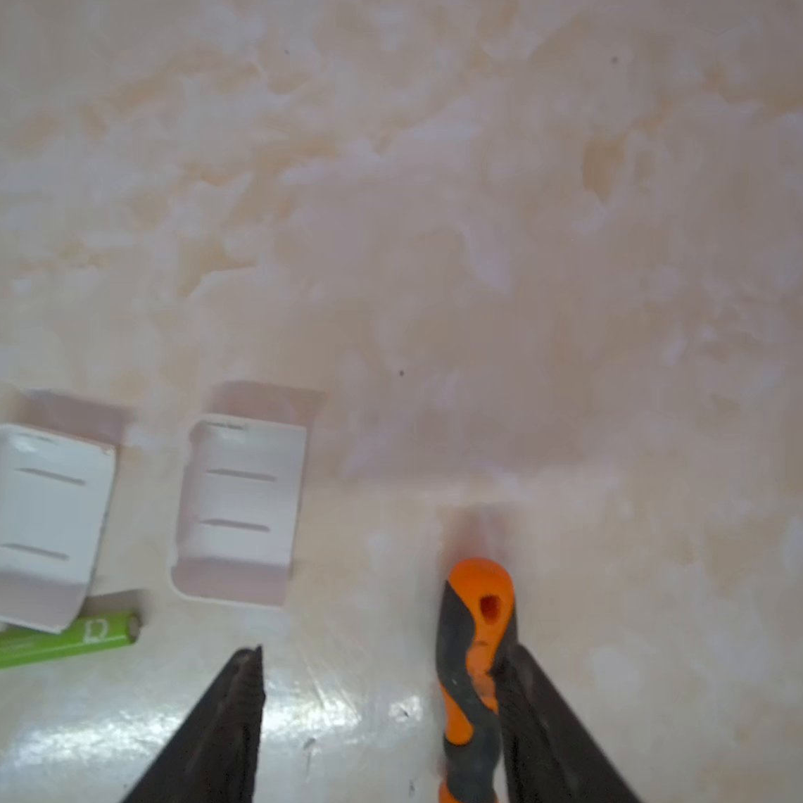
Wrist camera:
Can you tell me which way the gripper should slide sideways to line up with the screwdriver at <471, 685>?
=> right
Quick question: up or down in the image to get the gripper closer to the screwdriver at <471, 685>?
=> down
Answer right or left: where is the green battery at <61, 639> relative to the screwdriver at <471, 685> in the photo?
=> left
